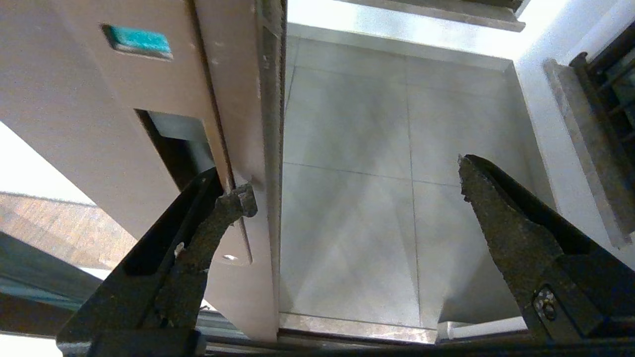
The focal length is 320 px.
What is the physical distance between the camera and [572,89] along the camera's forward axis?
4.345ft

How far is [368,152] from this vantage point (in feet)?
4.476

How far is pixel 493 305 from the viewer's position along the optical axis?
112.0cm

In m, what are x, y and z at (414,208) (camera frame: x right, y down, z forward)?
(0.387, 0.116, 1.266)

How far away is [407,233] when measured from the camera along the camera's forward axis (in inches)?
47.91

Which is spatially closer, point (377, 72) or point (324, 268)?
point (324, 268)

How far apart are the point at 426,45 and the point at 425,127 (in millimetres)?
533

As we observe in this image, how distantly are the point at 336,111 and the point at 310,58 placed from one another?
1.121 ft

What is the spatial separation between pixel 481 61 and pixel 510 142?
50.3cm

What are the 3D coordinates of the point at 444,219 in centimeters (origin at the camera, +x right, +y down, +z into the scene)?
(50.1, 15.9, 125.4)

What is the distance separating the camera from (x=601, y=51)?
126.1 centimetres

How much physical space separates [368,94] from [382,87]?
0.284 ft

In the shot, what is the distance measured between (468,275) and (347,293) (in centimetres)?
46.0

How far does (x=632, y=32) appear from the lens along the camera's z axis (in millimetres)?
1186

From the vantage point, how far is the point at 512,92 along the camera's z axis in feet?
5.218

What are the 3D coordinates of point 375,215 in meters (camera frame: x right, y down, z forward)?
(0.226, 0.141, 1.240)

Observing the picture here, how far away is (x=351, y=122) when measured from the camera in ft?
4.689

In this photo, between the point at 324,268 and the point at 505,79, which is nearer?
the point at 324,268

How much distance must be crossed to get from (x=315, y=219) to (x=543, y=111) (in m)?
1.180

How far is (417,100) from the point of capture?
1519 mm
